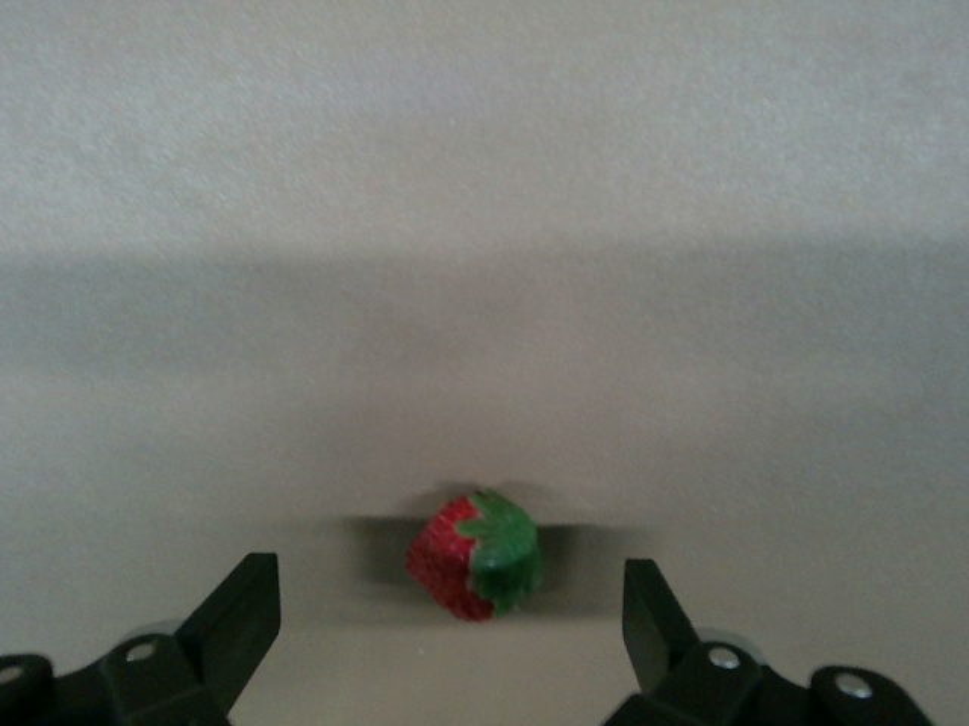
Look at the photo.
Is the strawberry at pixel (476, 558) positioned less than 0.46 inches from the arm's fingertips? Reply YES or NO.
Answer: NO.
